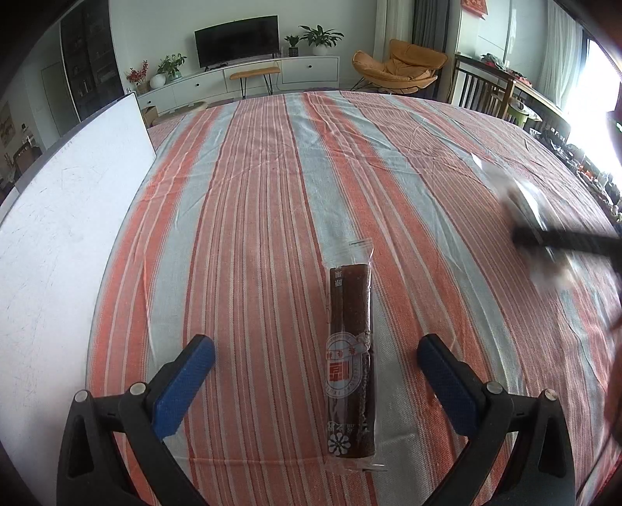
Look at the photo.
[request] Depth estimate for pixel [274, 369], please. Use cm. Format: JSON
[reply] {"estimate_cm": 10.8}
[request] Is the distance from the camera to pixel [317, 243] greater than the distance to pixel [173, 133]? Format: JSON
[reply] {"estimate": false}
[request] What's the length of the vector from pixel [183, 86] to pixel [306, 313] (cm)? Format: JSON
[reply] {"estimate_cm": 300.5}
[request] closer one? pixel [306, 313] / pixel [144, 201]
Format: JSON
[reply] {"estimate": "pixel [306, 313]"}
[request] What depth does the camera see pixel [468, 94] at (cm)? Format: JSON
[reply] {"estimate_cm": 146.1}
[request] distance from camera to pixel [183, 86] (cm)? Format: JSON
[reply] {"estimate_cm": 177.8}
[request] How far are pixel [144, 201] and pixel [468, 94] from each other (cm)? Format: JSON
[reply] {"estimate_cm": 260.2}
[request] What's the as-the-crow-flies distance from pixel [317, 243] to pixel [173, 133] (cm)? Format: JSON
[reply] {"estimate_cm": 32.9}
